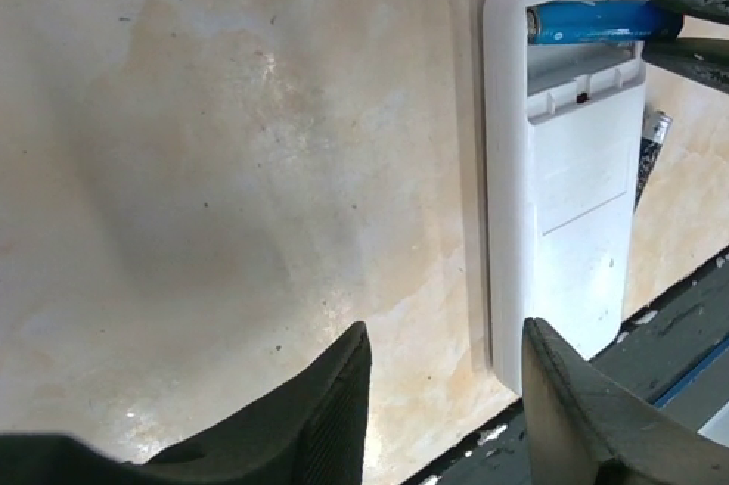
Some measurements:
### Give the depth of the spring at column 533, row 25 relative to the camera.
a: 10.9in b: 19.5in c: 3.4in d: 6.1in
d

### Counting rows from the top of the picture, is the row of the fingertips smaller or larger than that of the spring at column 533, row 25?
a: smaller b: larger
b

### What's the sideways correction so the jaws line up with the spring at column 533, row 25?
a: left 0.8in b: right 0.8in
b

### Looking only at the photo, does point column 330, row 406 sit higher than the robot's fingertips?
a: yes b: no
b

